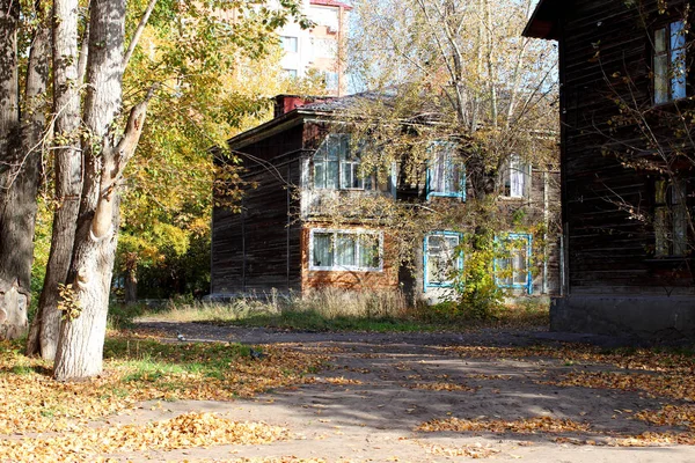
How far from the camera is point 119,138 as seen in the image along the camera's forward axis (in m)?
12.9

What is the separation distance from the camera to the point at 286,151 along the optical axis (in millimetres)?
32188

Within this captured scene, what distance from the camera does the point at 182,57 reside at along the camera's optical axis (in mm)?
18094

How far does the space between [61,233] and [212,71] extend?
5.55 meters

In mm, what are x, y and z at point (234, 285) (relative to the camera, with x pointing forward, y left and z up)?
(36250, 4822, -2300)

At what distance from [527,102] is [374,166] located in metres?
5.55

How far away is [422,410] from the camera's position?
1064cm

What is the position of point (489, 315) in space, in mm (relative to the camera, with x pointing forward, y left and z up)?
(27438, -4586, -2714)

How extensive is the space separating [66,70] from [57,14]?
35.8 inches

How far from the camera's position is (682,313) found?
57.5ft

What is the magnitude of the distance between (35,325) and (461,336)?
1135cm

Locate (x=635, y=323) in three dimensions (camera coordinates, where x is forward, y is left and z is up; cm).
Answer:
(1855, -629, -201)

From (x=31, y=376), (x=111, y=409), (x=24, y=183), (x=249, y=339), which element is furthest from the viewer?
(x=249, y=339)

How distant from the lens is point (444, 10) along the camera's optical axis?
27.3 meters

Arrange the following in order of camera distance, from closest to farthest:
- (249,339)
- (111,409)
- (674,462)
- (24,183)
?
(674,462), (111,409), (24,183), (249,339)

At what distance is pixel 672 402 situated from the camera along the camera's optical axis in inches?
452

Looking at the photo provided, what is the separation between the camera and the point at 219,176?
1961 cm

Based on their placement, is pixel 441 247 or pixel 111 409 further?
pixel 441 247

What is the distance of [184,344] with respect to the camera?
58.5 feet

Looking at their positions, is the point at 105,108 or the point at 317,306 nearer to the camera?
the point at 105,108

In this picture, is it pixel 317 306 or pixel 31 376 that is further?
pixel 317 306

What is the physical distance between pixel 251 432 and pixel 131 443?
1.29 metres

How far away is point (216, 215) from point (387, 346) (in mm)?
21317
